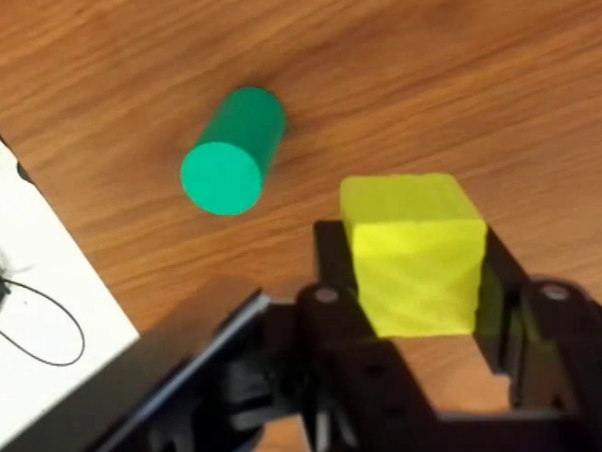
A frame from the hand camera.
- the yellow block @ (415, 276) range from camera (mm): 151
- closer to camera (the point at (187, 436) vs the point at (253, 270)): point at (187, 436)
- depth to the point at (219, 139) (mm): 232
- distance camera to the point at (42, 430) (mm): 91
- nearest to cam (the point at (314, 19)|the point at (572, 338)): point at (572, 338)
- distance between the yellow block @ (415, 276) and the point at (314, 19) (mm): 147
